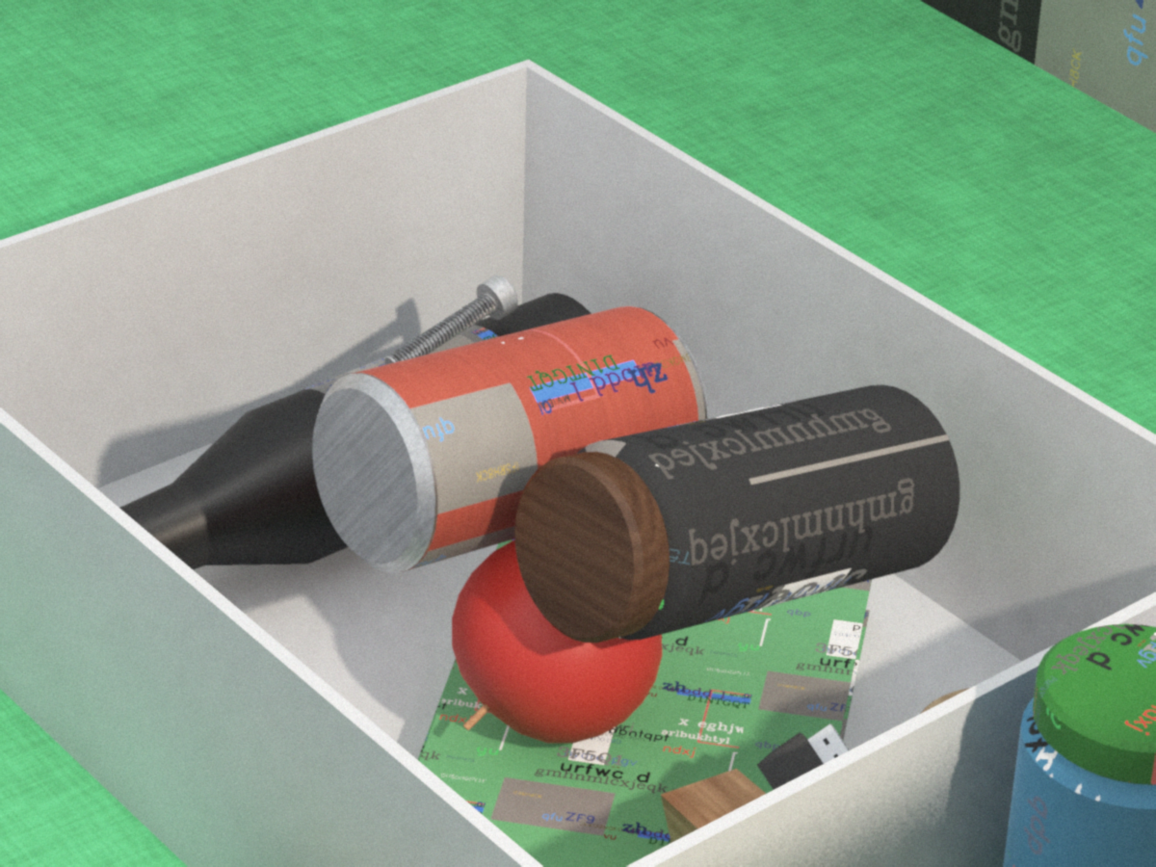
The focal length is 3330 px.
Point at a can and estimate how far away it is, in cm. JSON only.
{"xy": [487, 429], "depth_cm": 106.1}
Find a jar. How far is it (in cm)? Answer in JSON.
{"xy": [735, 513], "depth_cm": 103.7}
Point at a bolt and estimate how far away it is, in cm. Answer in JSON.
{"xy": [488, 302], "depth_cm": 124.0}
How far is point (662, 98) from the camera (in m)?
1.55
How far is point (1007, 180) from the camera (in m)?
1.49
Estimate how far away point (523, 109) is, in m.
1.32
